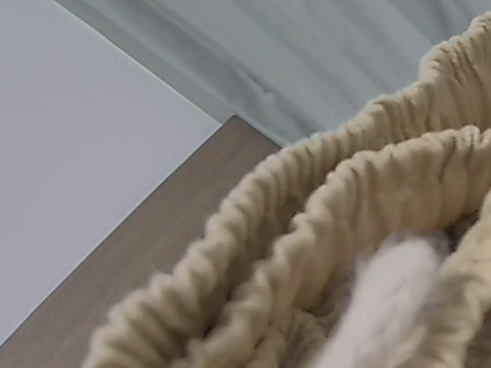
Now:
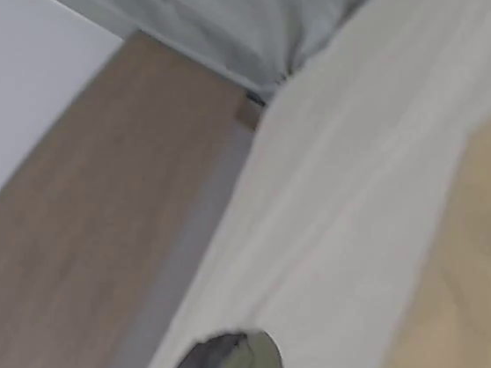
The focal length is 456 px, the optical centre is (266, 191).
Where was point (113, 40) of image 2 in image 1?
[211, 122]
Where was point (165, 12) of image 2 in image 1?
[265, 102]
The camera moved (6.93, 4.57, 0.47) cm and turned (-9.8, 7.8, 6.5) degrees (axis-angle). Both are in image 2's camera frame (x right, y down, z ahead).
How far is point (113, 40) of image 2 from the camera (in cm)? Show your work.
Same point in image 1: (211, 122)
Lens distortion: too large to triangulate
Estimated depth ≈ 132.4 cm
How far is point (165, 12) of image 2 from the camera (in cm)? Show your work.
Same point in image 1: (265, 102)
Lens distortion: too large to triangulate
Estimated depth ≈ 126.4 cm
